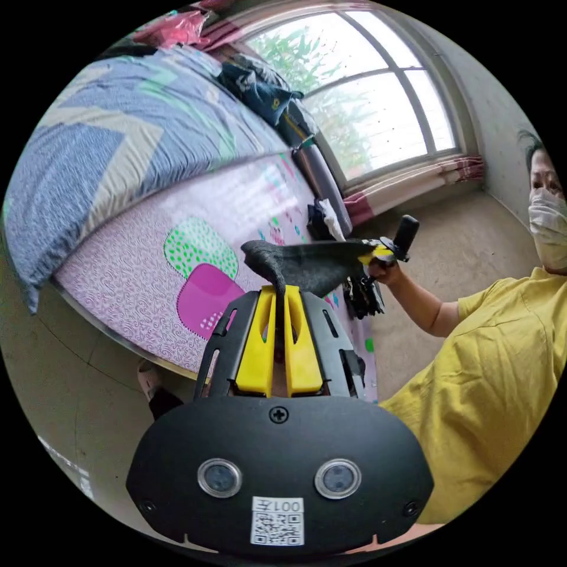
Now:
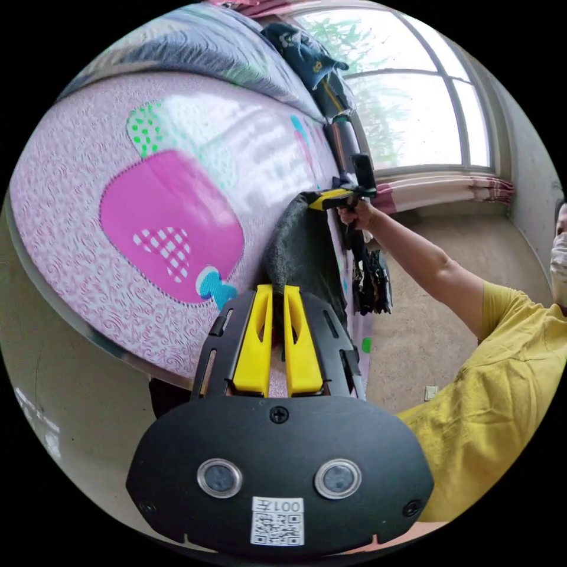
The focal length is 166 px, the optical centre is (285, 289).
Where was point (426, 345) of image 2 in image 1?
[424, 333]
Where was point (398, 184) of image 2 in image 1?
[371, 190]
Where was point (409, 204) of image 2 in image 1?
[385, 206]
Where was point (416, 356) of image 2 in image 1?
[416, 345]
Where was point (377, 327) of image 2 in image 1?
[376, 326]
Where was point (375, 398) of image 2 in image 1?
[386, 391]
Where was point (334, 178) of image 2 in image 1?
[309, 206]
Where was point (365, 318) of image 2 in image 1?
[363, 321]
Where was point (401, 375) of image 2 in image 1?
[406, 366]
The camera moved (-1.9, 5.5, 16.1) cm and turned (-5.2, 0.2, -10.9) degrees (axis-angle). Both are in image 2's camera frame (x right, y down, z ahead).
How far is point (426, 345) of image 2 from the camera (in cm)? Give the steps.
In image 1: (424, 333)
Lens distortion: too large to triangulate
Depth ≈ 101.1 cm
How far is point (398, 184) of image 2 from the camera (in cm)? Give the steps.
In image 1: (371, 190)
Lens distortion: too large to triangulate
Depth ≈ 143.8 cm
